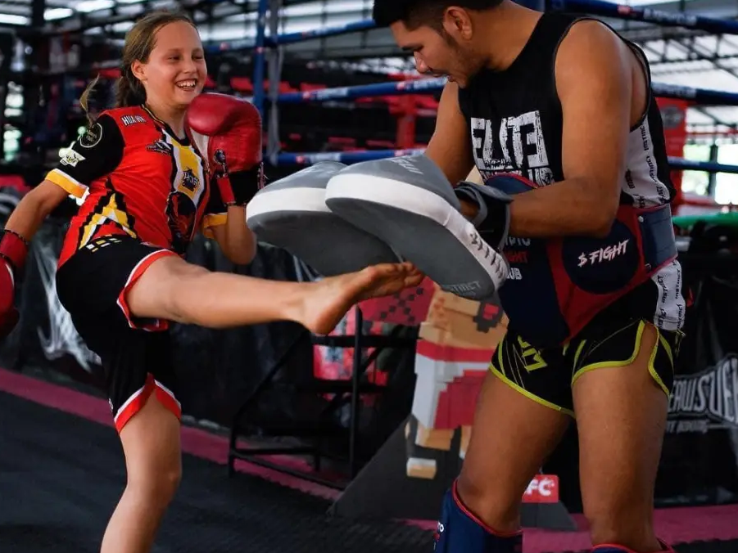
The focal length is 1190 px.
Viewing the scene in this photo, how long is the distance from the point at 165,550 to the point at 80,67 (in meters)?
5.99

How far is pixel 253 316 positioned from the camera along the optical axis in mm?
1618

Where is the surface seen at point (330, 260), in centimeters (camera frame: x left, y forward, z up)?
(5, 159, 2)

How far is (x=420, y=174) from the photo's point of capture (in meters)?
1.39

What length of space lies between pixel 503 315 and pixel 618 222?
190 cm

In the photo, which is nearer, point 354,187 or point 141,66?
point 354,187

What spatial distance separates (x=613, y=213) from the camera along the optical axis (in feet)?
5.23

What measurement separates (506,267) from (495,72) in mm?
450

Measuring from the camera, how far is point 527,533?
11.8ft

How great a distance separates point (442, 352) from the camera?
363 centimetres

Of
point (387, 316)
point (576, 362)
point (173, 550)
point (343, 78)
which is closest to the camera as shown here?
point (576, 362)

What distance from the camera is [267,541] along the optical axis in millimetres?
3398

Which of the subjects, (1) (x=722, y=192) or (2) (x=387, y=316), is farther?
(1) (x=722, y=192)

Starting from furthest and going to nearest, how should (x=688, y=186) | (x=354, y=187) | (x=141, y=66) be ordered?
(x=688, y=186) → (x=141, y=66) → (x=354, y=187)

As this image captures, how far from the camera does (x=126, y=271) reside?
6.44 ft

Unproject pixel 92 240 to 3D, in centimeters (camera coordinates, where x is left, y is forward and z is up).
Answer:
(50, 212, 7)

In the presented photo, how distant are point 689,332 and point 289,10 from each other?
69.3 ft

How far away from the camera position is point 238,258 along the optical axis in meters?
2.39

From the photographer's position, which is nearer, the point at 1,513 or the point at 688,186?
the point at 1,513

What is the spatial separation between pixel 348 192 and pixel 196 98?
1.07 meters

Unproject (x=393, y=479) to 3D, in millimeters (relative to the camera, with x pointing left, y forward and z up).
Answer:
(-78, 3727, -642)

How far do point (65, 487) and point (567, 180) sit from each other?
9.35 feet

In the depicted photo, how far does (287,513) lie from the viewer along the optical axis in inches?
148
